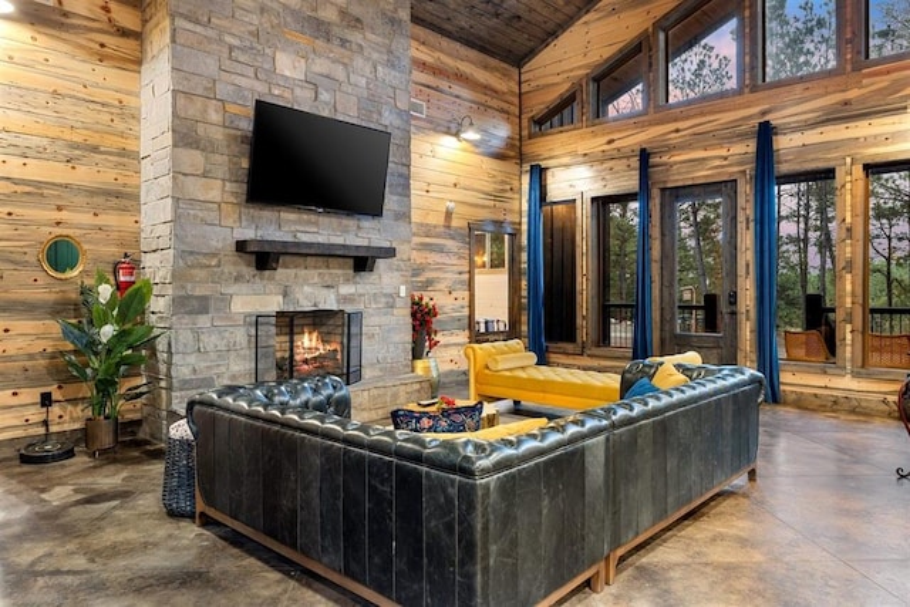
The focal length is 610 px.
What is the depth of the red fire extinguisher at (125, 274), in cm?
512.5
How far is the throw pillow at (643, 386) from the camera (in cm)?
367.4
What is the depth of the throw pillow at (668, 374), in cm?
386.7
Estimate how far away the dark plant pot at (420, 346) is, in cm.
738.7
